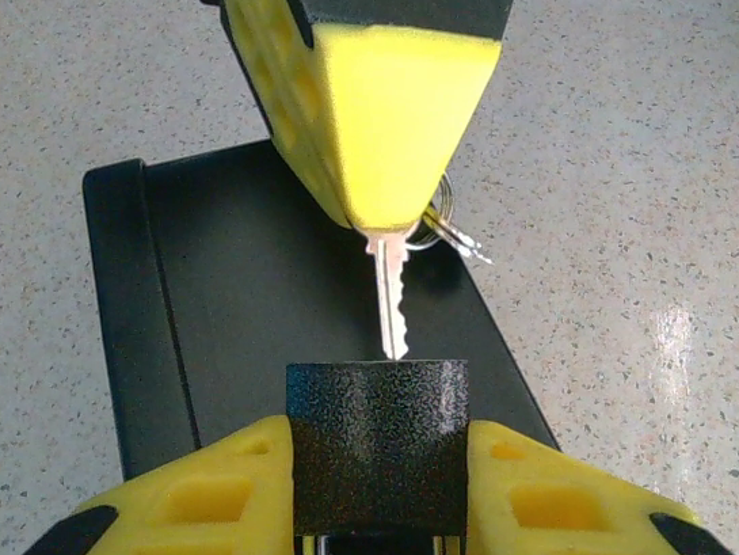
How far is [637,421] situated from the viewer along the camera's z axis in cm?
27.8

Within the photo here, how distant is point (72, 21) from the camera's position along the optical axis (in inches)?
17.33

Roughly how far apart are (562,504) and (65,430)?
297 mm

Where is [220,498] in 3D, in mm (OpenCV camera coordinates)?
(-20, 30, 72)

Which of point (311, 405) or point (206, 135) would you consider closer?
point (311, 405)

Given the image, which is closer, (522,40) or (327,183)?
(327,183)

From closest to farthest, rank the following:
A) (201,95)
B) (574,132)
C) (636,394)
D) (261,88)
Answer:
1. (261,88)
2. (636,394)
3. (574,132)
4. (201,95)

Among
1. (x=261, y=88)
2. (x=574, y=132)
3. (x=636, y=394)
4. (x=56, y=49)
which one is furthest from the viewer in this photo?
(x=56, y=49)

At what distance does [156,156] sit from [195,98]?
0.06 metres

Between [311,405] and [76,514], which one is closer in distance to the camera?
[76,514]

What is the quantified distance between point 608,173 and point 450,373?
0.31m

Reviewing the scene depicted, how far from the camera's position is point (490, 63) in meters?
0.10

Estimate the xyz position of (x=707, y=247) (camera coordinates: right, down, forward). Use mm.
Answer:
(207, -18, 320)

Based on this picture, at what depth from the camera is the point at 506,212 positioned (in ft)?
1.11

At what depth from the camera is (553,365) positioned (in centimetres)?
29.3

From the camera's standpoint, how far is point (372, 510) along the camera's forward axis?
3.27 inches

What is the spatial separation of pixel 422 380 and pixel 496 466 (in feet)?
0.06

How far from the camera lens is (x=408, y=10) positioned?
8.9 cm

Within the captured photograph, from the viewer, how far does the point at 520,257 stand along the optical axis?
1.061 feet

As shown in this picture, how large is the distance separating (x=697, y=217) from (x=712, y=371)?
0.10 metres

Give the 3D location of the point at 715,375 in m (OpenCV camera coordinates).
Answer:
(0.189, 0.053, 0.286)

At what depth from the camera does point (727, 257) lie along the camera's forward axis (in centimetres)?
31.6
